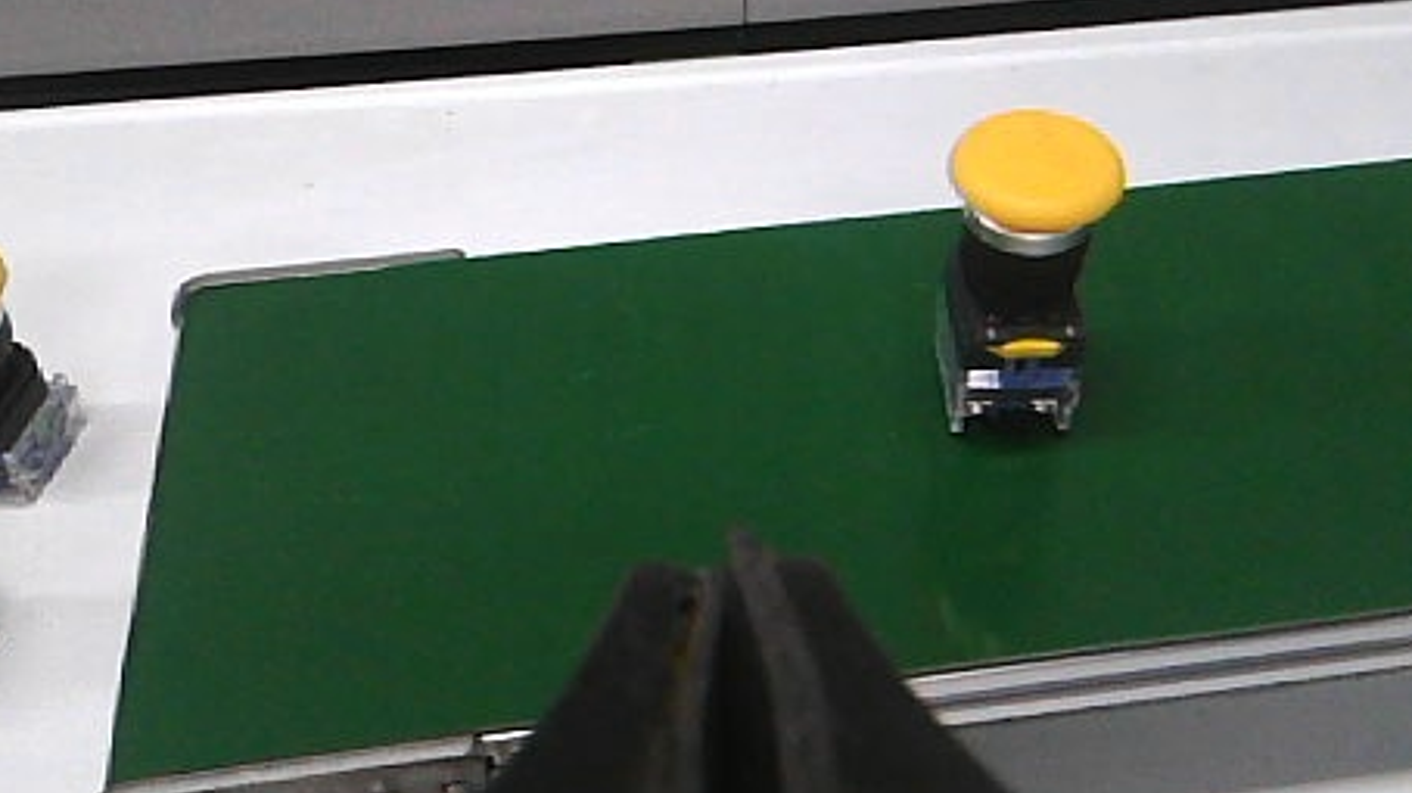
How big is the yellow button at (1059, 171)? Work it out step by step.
Real size ≈ 3.7 cm
Opposite edges: (950, 171), (1124, 171)
Apparent size = 1124 − 950 = 174 px
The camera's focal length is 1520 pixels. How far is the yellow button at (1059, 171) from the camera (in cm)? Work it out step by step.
Depth = focal length × real size ÷ apparent size = 1520 × 3.7 ÷ 174 = 32.3 cm
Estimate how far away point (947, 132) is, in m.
0.58
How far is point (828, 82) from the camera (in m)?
0.60
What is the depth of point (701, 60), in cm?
61.2
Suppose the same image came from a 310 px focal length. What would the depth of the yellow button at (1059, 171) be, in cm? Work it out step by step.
Depth = focal length × real size ÷ apparent size = 310 × 3.7 ÷ 174 = 6.6 cm
